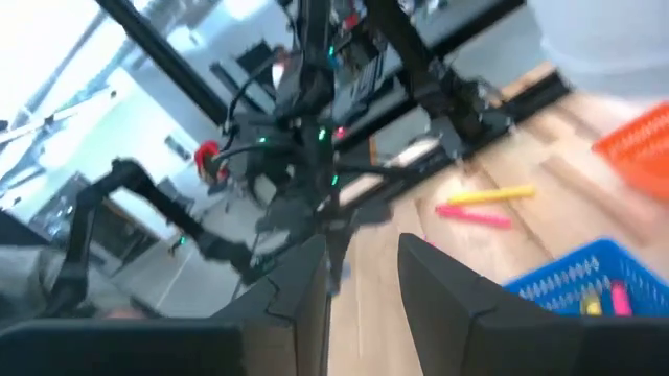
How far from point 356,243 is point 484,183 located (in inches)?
10.36

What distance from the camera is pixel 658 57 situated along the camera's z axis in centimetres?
12.2

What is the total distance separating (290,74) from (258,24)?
189.66 inches

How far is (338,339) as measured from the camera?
1.690ft

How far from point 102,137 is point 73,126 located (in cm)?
33.2

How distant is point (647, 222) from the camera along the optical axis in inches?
13.78

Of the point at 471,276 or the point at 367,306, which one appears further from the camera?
the point at 367,306

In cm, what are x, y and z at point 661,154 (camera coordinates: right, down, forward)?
(37.9, -4.2, 38.5)

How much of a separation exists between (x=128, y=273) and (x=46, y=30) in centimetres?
333.0

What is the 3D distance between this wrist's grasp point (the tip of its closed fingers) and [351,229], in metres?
0.309

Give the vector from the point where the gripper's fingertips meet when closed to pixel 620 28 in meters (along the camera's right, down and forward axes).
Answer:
(0.104, -0.083, 0.024)

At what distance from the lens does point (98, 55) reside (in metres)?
4.013

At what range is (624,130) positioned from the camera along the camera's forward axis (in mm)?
383

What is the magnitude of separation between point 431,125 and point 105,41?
4.625 m

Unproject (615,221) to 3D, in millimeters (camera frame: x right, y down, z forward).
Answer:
(315, 34, 372)

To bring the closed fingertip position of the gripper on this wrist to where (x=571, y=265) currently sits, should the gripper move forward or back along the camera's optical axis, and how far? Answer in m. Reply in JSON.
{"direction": "forward", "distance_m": 0.209}

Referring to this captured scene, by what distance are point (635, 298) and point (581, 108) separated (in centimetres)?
35.9

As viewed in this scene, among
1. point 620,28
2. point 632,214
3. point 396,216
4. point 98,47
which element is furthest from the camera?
point 98,47

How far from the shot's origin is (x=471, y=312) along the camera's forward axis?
63 mm

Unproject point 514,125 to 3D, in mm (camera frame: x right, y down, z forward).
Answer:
(336, -119, 616)

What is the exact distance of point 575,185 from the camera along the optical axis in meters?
0.440

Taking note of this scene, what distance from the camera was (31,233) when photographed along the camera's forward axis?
1852mm

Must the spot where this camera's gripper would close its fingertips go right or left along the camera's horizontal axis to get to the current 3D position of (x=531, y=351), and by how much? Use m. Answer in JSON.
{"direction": "right", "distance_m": 0.018}

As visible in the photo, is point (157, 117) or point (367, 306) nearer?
point (367, 306)

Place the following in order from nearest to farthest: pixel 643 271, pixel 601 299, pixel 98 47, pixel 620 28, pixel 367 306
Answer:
pixel 620 28, pixel 643 271, pixel 601 299, pixel 367 306, pixel 98 47

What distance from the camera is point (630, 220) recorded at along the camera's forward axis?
1.188 ft

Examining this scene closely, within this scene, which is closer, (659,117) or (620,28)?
(620,28)
